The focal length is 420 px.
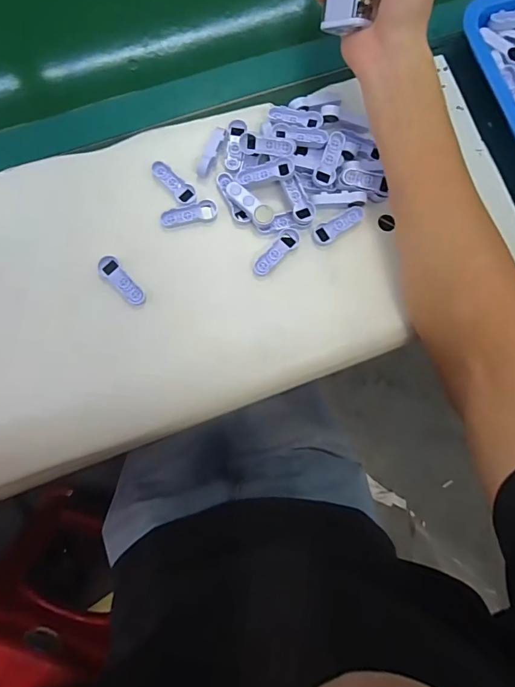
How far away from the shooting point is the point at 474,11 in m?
0.351

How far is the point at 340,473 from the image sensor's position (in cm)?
52.6

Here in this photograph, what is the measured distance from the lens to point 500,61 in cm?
35.9

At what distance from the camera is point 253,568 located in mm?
470

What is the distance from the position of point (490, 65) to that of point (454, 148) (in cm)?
14.0

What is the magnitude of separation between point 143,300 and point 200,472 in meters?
0.308

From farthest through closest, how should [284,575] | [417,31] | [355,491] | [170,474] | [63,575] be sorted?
[63,575] → [170,474] → [355,491] → [284,575] → [417,31]

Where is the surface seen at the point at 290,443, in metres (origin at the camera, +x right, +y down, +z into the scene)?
(0.037, 0.112, 0.546)

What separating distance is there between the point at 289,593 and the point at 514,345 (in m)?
0.307

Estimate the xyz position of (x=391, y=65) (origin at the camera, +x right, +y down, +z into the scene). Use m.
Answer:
(0.100, -0.208, 0.285)

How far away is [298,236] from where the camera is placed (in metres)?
0.355

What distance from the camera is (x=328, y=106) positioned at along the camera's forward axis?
0.344m

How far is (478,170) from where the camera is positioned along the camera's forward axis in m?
0.385

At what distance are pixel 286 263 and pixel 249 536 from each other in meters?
0.294

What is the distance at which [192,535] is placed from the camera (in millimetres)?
508

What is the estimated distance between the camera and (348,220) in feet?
1.191

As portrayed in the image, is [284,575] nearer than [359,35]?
No

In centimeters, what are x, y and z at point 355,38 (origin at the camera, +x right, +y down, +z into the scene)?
(7.9, -24.2, 29.7)

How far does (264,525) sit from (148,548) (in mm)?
138

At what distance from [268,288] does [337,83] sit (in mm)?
203

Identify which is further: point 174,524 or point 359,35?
point 174,524

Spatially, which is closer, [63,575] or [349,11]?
[349,11]

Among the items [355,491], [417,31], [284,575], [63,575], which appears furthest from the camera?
[63,575]
